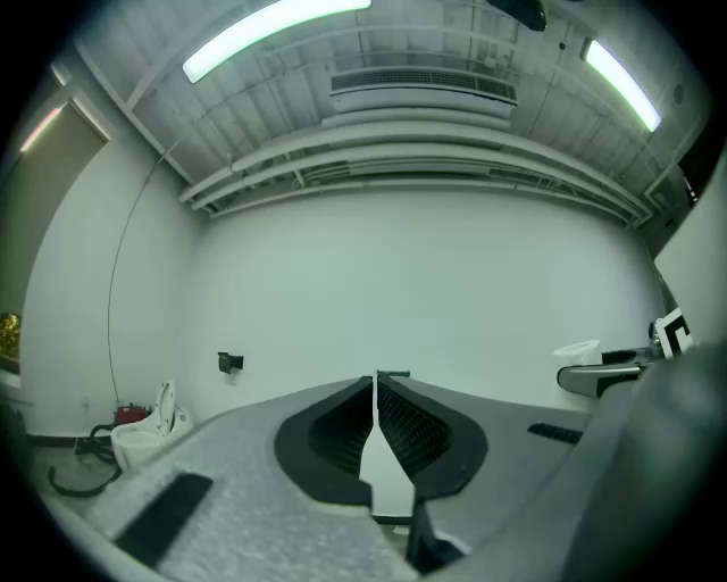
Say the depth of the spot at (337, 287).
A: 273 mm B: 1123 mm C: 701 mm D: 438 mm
B
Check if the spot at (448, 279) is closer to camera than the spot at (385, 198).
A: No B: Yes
B
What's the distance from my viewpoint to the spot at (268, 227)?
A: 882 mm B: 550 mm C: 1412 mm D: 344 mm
C
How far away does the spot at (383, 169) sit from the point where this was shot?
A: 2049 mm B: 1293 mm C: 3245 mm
B
